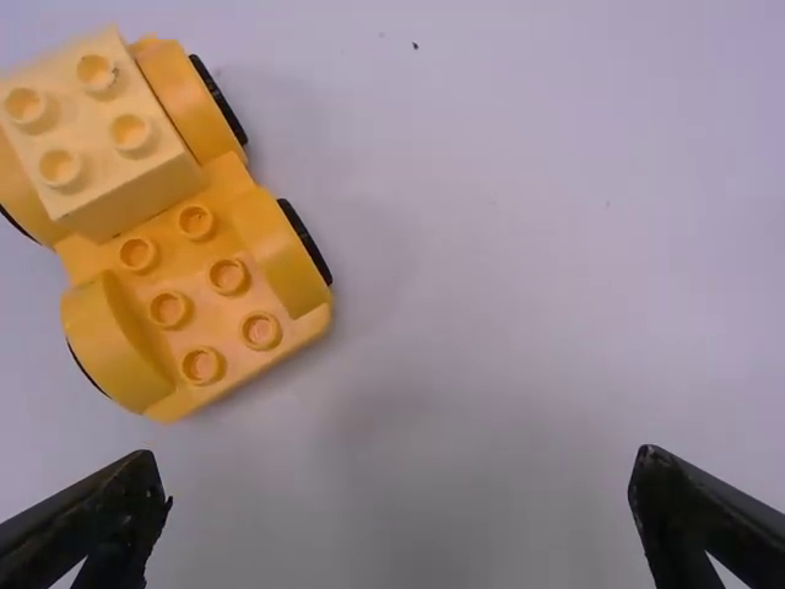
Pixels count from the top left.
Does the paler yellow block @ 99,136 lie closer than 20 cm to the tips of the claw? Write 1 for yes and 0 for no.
1

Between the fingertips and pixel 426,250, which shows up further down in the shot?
the fingertips

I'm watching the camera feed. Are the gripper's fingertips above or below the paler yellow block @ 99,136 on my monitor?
below

